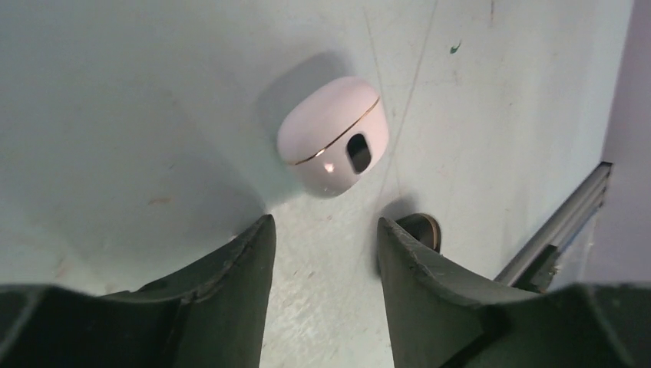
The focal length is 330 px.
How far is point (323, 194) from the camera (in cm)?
15.0
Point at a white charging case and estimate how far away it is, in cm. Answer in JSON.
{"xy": [333, 133], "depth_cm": 13.3}
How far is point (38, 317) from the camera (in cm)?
3.5
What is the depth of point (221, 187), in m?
0.134
